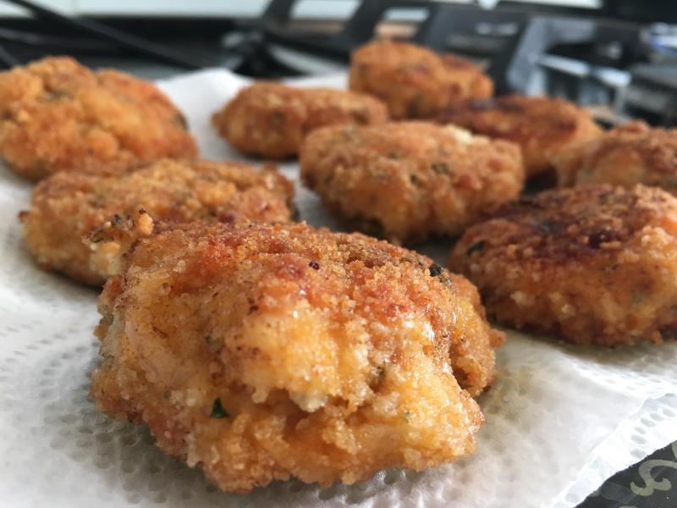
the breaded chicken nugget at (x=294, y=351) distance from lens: 14.9 centimetres
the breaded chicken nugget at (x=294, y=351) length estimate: 6.0 centimetres
